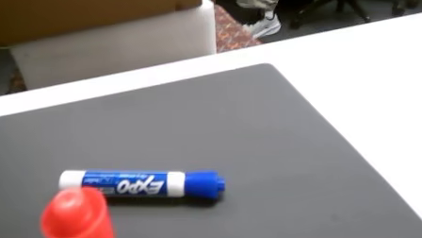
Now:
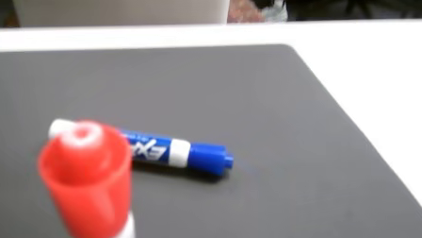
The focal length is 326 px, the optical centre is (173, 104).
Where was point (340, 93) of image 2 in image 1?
[320, 102]
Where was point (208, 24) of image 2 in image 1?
[195, 56]
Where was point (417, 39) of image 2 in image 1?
[390, 37]
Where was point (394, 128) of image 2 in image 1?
[374, 128]
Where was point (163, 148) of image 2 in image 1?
[161, 182]
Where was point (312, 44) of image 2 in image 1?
[290, 60]
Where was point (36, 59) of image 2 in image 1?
[40, 117]
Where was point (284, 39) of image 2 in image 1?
[264, 59]
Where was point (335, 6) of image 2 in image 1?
[326, 7]
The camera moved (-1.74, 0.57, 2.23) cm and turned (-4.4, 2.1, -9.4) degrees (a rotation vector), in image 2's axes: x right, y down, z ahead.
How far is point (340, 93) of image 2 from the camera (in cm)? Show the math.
Match in image 1: (320, 102)
Lens distortion: small
Corrected for the turn = (320, 102) rotated by (4.4, -2.1, 9.4) degrees = (306, 100)
Parallax in x = 306 - 340 = -34 px
Pixels from centre = 306 - 173 = 133 px
Depth = (focal length * move right - pixels from centre * move ahead) / parallax = (326 * (-1.74) - 133 * 2.23) / (-34) = (-567.24 - 296.59) / (-34) = -863.83 / (-34) = 25.4 cm
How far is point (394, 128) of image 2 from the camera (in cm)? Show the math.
Match in image 1: (374, 128)
Lens distortion: small
Corrected for the turn = (374, 128) rotated by (4.4, -2.1, 9.4) degrees = (352, 133)
Parallax in x = 352 - 394 = -42 px
Pixels from centre = 352 - 173 = 179 px
Depth = (focal length * move right - pixels from centre * move ahead) / parallax = (326 * (-1.74) - 179 * 2.23) / (-42) = (-567.24 - 399.17) / (-42) = -966.41 / (-42) = 23.0 cm
